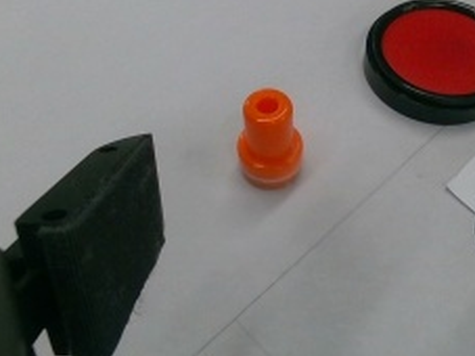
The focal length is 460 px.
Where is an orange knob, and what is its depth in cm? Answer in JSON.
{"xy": [270, 141], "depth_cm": 16.4}
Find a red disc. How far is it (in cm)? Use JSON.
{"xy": [442, 51], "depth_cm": 20.5}
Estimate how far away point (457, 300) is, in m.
0.163
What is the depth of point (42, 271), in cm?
7.4
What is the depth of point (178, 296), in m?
0.162
